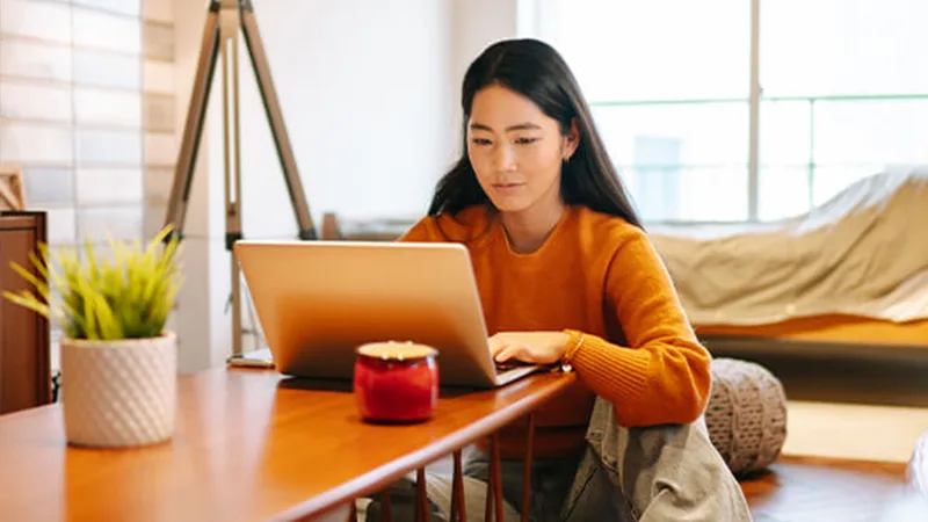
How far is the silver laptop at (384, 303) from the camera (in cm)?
135.4
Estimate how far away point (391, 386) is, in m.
1.194
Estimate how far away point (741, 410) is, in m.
2.924
